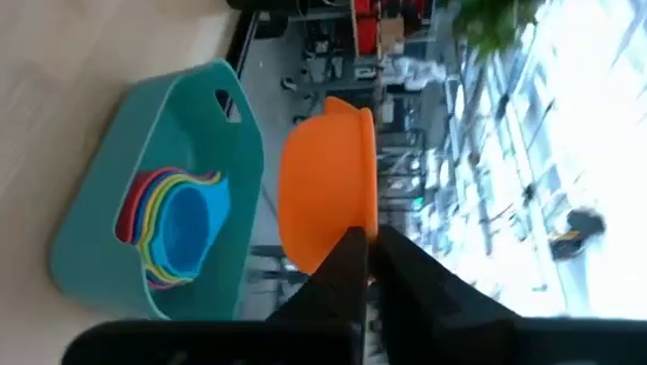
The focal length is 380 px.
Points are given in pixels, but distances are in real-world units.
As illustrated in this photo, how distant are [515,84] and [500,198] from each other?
1.29 metres

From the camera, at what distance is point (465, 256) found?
413.3 centimetres

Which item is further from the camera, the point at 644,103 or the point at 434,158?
the point at 434,158

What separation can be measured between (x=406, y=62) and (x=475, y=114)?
1333 mm

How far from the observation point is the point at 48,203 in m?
0.24

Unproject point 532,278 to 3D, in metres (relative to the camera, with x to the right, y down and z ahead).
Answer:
(2.065, 0.948, 3.726)

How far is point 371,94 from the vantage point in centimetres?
372.6

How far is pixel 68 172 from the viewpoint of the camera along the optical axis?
0.829 feet

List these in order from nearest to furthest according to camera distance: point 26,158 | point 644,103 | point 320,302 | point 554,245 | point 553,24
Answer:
point 320,302 < point 26,158 < point 644,103 < point 554,245 < point 553,24

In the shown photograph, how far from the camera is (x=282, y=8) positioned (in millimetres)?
488

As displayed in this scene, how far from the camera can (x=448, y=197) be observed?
4319mm

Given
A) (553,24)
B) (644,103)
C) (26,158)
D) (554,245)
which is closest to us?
(26,158)

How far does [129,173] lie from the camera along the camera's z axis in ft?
0.79

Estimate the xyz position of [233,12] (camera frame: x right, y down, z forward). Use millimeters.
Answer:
(-124, -234, 520)

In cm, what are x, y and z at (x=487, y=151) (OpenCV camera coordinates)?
(183.9, -34.9, 422.5)

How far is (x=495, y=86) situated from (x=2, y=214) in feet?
15.44

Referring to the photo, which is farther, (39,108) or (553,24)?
(553,24)

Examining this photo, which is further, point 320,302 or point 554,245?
point 554,245

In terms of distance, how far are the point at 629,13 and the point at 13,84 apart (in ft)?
12.96

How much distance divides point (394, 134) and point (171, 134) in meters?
4.30

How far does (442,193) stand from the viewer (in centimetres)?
434.3

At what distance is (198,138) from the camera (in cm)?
38.6

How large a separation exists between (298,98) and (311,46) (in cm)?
58.2
